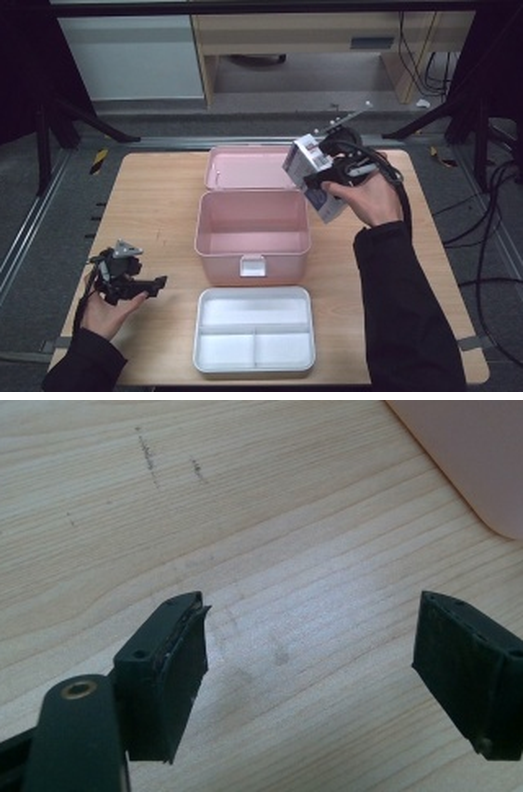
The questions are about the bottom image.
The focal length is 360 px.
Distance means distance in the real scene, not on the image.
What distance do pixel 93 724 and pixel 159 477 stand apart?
14.3cm

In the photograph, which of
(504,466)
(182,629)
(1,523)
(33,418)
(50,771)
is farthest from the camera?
(33,418)

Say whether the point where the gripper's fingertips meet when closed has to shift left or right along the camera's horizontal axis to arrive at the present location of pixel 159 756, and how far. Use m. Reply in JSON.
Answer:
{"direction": "left", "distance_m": 0.035}

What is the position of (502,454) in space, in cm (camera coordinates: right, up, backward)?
(9.6, 5.7, -13.7)

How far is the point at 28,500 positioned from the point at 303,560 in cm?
13.4

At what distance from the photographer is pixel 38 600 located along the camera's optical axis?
15.5 centimetres

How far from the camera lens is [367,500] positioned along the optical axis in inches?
6.65

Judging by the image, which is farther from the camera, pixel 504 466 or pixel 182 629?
pixel 504 466

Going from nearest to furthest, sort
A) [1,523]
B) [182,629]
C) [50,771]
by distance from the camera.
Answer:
[50,771] → [182,629] → [1,523]

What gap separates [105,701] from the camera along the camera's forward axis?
0.209 ft

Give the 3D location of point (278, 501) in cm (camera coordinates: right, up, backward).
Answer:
(0.8, 4.5, -16.9)

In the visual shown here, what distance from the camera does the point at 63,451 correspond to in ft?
0.598

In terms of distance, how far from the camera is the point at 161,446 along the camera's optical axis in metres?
0.182

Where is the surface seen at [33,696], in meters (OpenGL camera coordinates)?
(-0.089, -0.039, -0.141)

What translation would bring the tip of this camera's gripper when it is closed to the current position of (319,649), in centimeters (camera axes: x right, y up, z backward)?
(1.0, -1.4, -3.2)

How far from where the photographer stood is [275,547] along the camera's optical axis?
16.1 cm

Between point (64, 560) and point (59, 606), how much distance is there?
2.2 cm

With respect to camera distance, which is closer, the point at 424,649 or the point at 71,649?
the point at 424,649

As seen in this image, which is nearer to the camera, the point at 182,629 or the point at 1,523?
the point at 182,629

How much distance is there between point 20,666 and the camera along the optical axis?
0.477 ft

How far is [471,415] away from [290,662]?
12.7cm

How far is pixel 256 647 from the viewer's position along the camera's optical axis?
146 millimetres

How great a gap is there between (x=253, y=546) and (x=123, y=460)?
0.082 meters

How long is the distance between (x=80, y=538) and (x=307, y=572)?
0.344 ft

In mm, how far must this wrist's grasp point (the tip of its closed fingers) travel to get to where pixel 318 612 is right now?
38

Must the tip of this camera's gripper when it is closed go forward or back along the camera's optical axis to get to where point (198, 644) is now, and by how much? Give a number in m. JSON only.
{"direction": "back", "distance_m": 0.021}

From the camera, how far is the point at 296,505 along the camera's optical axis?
0.169 metres
